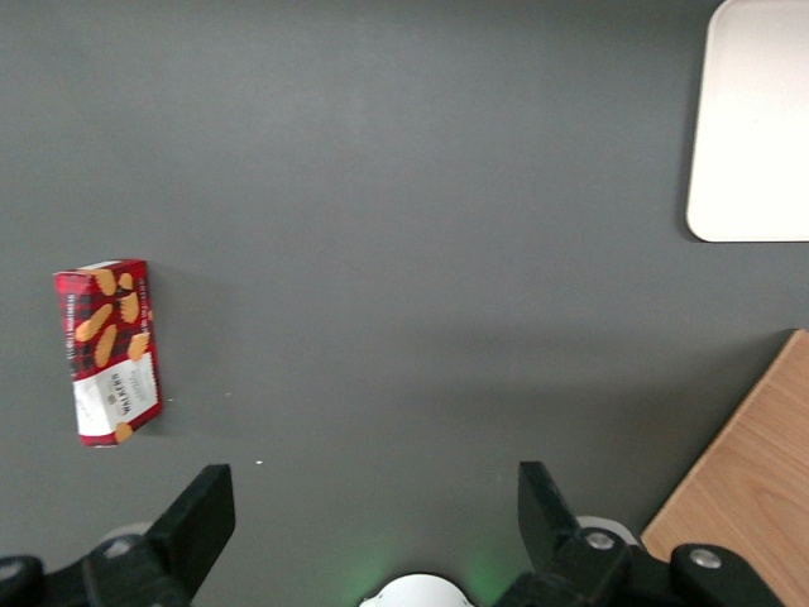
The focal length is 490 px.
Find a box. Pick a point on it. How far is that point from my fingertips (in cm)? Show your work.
Where the fingertips would meet: at (371, 467), depth ≈ 16.3 cm
Box: at (105, 302), depth ≈ 56.5 cm
Ahead = object depth − fingertip depth = 56.5 − 16.3 = 40.2 cm
Right of the fingertips ≈ -33.9 cm
Down from the fingertips ≈ -6.1 cm
Total distance = √(ahead² + right² + down²) = √(40.2² + (-33.9)² + (-6.1)²) = 52.9 cm
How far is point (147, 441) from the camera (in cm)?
69.2
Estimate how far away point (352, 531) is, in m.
0.71
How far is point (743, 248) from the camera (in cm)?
59.0
